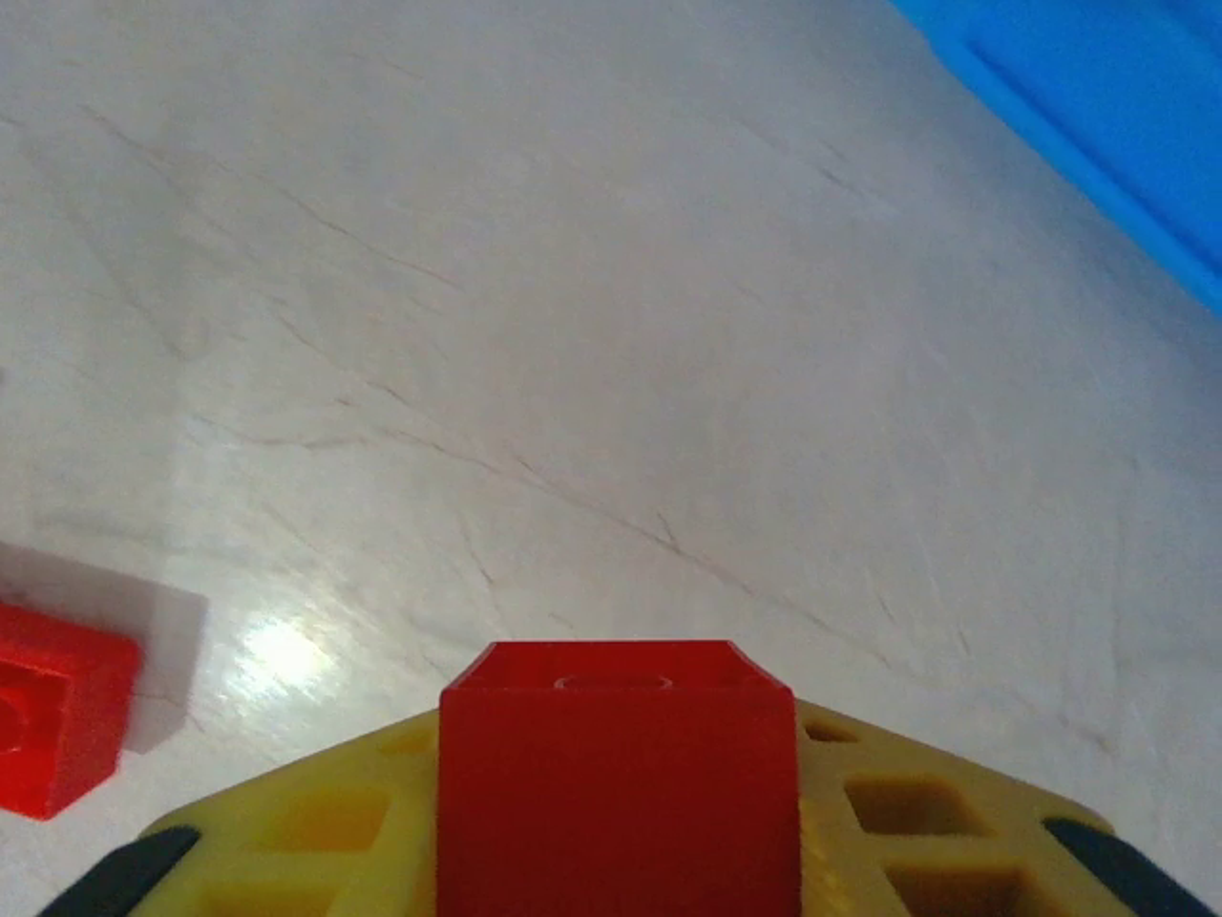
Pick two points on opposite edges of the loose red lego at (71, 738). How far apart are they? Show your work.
Actual span ≈ 3.7 cm
Edges: (71, 621), (71, 803)
Apparent span = 803 - 621 = 182 px
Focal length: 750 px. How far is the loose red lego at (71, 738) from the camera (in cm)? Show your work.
Distance = focal length × actual span / apparent span = 750 × 3.7 / 182 = 15.2 cm
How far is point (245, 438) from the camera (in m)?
0.161
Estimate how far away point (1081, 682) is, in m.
0.152
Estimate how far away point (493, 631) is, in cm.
16.1
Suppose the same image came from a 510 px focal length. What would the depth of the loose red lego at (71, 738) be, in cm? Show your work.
Distance = focal length × actual span / apparent span = 510 × 3.7 / 182 = 10.4 cm
